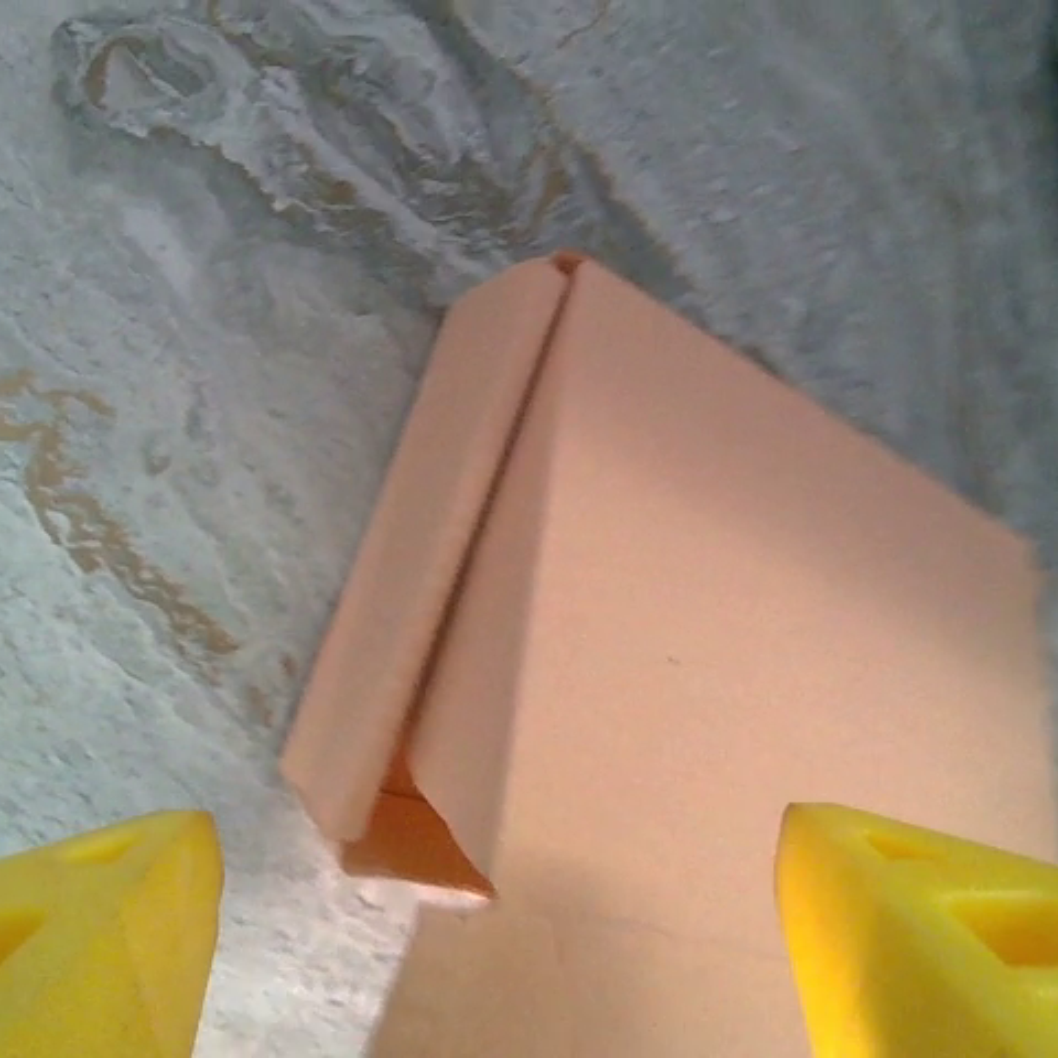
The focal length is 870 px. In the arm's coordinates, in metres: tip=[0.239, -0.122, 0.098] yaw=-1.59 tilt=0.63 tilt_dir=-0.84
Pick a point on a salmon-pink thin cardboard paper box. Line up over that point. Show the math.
Salmon-pink thin cardboard paper box: at (655, 607)
Spot straight below the gripper: (344, 742)
Error right in the picture ≈ 0.042 m
Error up in the picture ≈ 0.022 m
Picture right, in the arm's axes = (cos(yaw), sin(yaw)) = (cos(-1.59), sin(-1.59)) = (-0.019, -1.000)
Picture up, in the arm's axes = (-sin(yaw), cos(yaw)) = (1.000, -0.019)
Move = error right * picture right + error up * picture up = 0.042 * (-0.019, -1.000) + 0.022 * (1.000, -0.019) = (0.021, -0.042) m
Target = tip + move = (0.239, -0.122) + (0.021, -0.042) = (0.260, -0.164) m
Distance to move = sqrt(0.021^2 + (-0.042)^2) = 0.047 m
Lined up before moving (within 0.02 m)? 0.047 >= 0.02, so no
